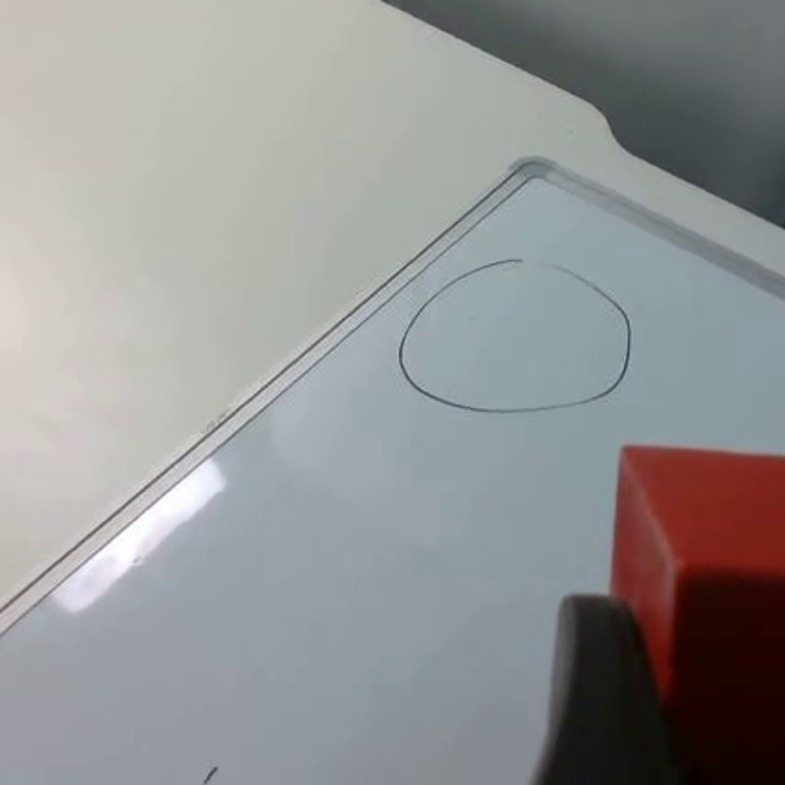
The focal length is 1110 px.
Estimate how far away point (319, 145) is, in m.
0.779
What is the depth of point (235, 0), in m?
0.895
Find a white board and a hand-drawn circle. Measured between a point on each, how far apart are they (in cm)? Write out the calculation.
White board: pixel (328, 612), depth ≈ 54.0 cm
Hand-drawn circle: pixel (520, 335), depth ≈ 65.6 cm
Difference in the image plane ≈ 17.2 cm
Depth difference = 65.6 - 54.0 = 11.6 cm
Distance = √(difference in the image plane² + depth difference²) = √(17.2² + 11.6²) = 20.7 cm
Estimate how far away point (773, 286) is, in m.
0.692
